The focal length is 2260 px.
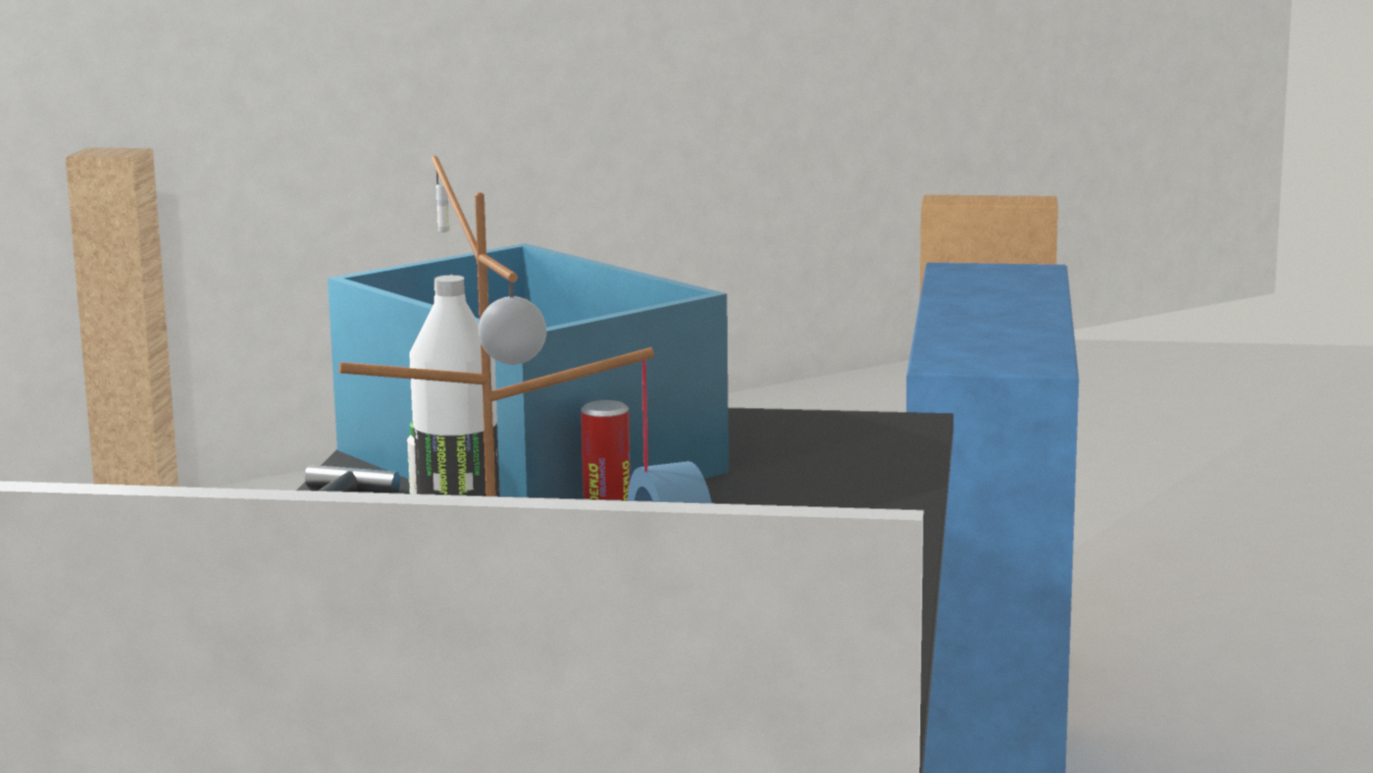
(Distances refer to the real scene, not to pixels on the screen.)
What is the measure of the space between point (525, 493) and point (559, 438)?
0.242 ft

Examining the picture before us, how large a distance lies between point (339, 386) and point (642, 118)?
11.296ft

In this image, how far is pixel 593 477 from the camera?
98.93 inches

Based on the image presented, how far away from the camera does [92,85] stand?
532.1 centimetres

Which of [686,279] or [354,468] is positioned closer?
[354,468]

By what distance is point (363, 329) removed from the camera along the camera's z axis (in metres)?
2.724

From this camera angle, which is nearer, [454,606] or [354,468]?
[454,606]

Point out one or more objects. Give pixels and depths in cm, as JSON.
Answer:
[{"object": "battery", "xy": [442, 209], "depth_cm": 212.7}]

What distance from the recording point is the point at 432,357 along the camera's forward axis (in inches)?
91.40

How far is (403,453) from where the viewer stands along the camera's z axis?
2.706m

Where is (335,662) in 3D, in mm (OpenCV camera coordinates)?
(-239, 189, 1543)

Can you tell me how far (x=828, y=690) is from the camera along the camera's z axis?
1.499m

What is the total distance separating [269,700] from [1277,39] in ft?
20.829

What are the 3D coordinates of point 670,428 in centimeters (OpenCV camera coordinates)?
(-1.9, 4.9, 264.2)

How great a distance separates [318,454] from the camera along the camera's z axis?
5845mm

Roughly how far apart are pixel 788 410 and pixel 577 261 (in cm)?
35.3

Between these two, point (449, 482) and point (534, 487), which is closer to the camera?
point (449, 482)

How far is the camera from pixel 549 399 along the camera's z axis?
2516mm
